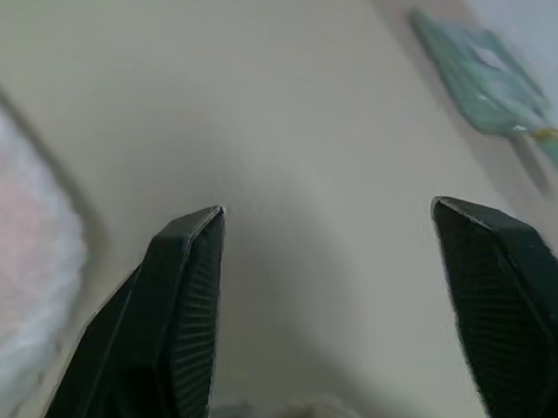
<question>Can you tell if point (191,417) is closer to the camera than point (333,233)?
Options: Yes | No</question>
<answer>Yes</answer>
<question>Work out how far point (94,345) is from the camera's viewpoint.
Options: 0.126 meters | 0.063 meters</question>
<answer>0.063 meters</answer>
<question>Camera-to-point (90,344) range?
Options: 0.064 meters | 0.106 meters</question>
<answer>0.064 meters</answer>
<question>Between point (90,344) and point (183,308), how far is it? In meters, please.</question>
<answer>0.013 meters</answer>
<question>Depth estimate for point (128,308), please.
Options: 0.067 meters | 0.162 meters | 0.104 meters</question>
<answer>0.067 meters</answer>
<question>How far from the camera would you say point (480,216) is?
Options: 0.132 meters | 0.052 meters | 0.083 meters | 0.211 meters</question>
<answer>0.083 meters</answer>
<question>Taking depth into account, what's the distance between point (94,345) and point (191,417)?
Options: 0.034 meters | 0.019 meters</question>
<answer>0.019 meters</answer>
